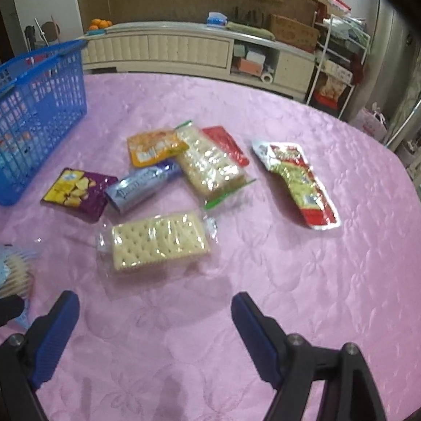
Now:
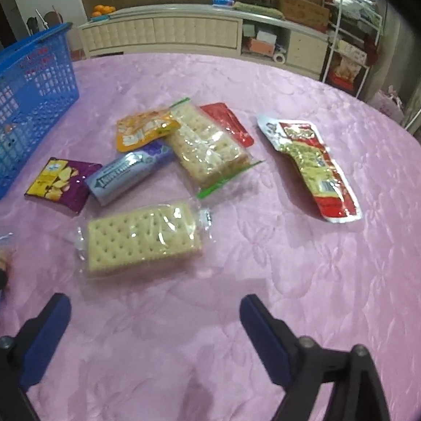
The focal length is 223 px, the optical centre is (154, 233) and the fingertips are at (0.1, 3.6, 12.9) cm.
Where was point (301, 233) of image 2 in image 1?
[290, 238]
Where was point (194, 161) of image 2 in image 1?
[200, 178]
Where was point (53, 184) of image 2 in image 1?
[71, 193]
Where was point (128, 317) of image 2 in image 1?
[148, 310]
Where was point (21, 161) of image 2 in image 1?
[34, 169]
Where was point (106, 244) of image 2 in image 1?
[129, 247]
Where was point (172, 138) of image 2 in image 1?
[181, 157]
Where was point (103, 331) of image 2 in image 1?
[126, 324]
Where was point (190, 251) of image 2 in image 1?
[201, 253]
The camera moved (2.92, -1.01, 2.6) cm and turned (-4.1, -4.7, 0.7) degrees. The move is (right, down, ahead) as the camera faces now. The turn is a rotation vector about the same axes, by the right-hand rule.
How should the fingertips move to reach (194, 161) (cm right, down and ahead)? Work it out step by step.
Same point in image 1: (200, 178)
Lens distortion: small
Without the rotation = (200, 178) rotated by (4.1, 4.7, -0.7) degrees = (220, 159)
Parallax in x = 220 − 194 = 26 px
Pixels from centre = 220 − 154 = 66 px
Depth = (focal length × move right − pixels from centre × move ahead) ÷ parallax = (223 × 2.92 − 66 × 2.6) ÷ 26 = (651.16 − 171.6) ÷ 26 = 479.56 ÷ 26 = 18.4 cm
Right of the camera ≈ 3.5 cm
Down from the camera ≈ -6.3 cm
From the fingertips = (right, down, depth) − fingertips = (3.5, -6.3, 18.4) − (0.1, 3.6, 12.9) = (3.4, -9.9, 5.5) cm
Is that point where the fingertips would close? no
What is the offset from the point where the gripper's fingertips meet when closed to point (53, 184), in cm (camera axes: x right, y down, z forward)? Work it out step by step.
Same point in image 1: (71, 193)
Lens distortion: too large to triangulate
Depth by eye ≈ 20.0 cm
Right of the camera ≈ -10.0 cm
Down from the camera ≈ -4.8 cm
From the fingertips = (right, down, depth) − fingertips = (-10.0, -4.8, 20.0) − (0.1, 3.6, 12.9) = (-10.1, -8.4, 7.1) cm
Is that point where the fingertips would close? no
